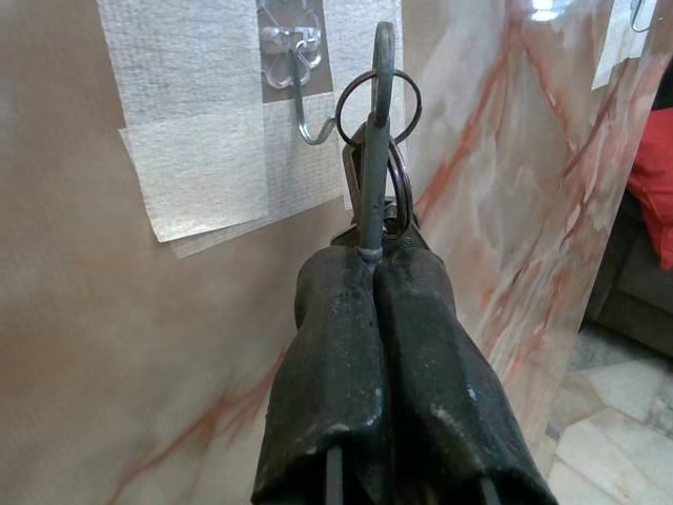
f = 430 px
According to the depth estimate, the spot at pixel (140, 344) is 11.2 cm from the camera.
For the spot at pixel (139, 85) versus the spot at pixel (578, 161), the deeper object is the spot at pixel (578, 161).
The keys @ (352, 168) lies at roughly 11.4 cm from the camera.
